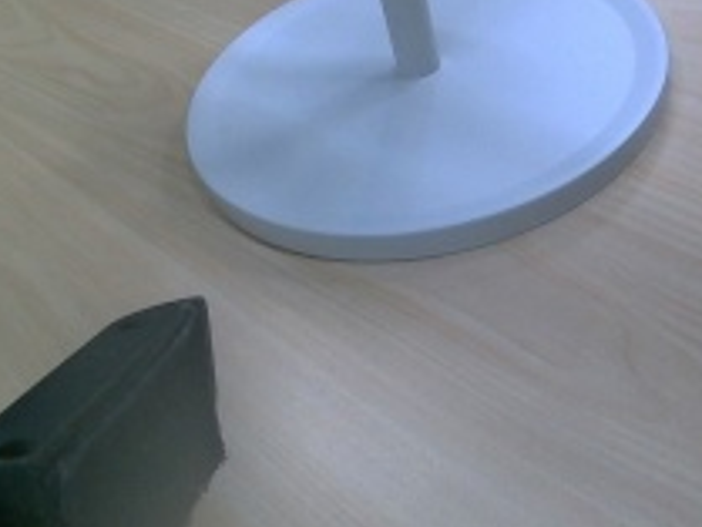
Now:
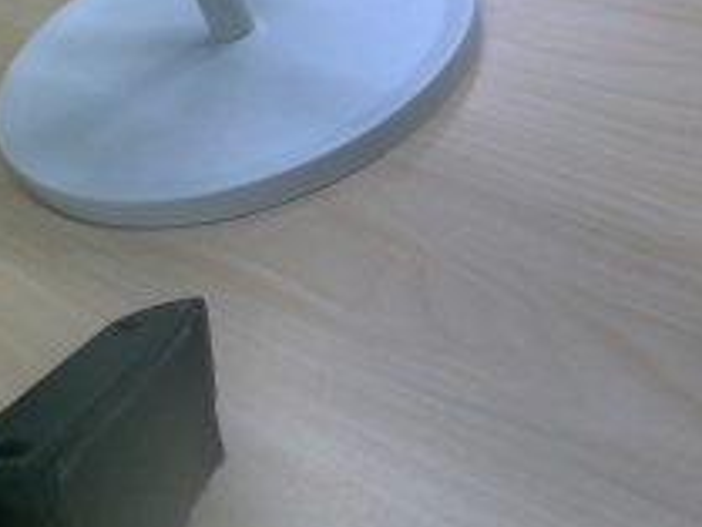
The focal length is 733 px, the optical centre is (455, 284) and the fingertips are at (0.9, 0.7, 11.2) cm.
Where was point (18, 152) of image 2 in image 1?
[210, 171]
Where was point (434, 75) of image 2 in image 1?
[632, 132]
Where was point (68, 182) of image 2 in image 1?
[260, 207]
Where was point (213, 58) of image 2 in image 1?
[400, 94]
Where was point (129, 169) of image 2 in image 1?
[321, 199]
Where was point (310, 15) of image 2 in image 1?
[498, 56]
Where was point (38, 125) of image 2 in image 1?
[229, 145]
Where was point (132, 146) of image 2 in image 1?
[324, 175]
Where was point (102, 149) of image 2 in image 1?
[294, 176]
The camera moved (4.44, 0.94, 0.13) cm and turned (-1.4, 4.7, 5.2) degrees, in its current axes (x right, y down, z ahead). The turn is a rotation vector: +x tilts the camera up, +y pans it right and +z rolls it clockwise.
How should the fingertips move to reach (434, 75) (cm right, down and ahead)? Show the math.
Match in image 1: (632, 132)
Lens distortion: small
With the camera's turn undone = (632, 132) rotated by (1.4, -4.7, -5.2) degrees = (555, 103)
Disparity in x = 555 - 434 = 121 px
Pixels from centre = 555 - 455 = 100 px
Depth = (focal length · move right - pixels from centre · move ahead) / disparity = (733 · 4.44 - 100 · 0.13) / 121 = (3254.52 - 13) / 121 = 3241.52 / 121 = 26.8 cm
Right of the camera = (x - centre x) · depth / focal length = (434 - 455) · 26.8 / 733 = -0.8 cm
Down from the camera = (y - centre y) · depth / focal length = (75 - 284) · 26.8 / 733 = -7.6 cm
From the fingertips = (right, down, depth) - fingertips = (-0.8, -7.6, 26.8) - (0.9, 0.7, 11.2) = (-1.7, -8.3, 15.6) cm
Would closing now pinch that exact spot? no
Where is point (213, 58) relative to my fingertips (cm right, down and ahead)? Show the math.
Match in image 1: (400, 94)
Lens distortion: small
With the camera's turn undone = (400, 94) rotated by (1.4, -4.7, -5.2) degrees = (320, 81)
Disparity in x = 320 - 213 = 107 px
Pixels from centre = 320 - 455 = -135 px
Depth = (focal length · move right - pixels from centre · move ahead) / disparity = (733 · 4.44 - (-135) · 0.13) / 107 = (3254.52 - (-17.55)) / 107 = 3272.07 / 107 = 30.6 cm
Right of the camera = (x - centre x) · depth / focal length = (213 - 455) · 30.6 / 733 = -10.1 cm
Down from the camera = (y - centre y) · depth / focal length = (58 - 284) · 30.6 / 733 = -9.4 cm
From the fingertips = (right, down, depth) - fingertips = (-10.1, -9.4, 30.6) - (0.9, 0.7, 11.2) = (-11.0, -10.1, 19.4) cm
Would closing now pinch that exact spot? no
